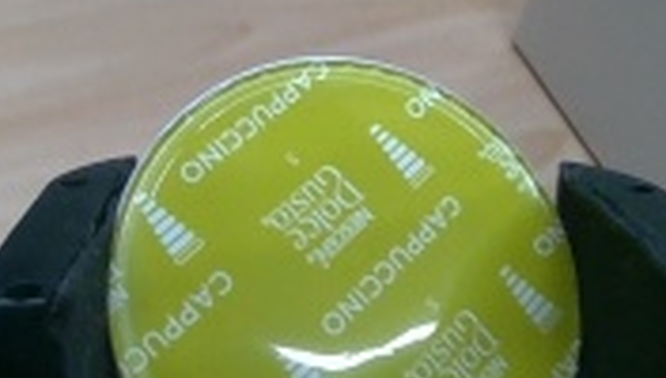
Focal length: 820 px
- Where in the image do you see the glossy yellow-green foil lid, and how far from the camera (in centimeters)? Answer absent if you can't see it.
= (x=342, y=300), 8 cm
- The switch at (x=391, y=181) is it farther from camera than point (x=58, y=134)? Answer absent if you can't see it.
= absent
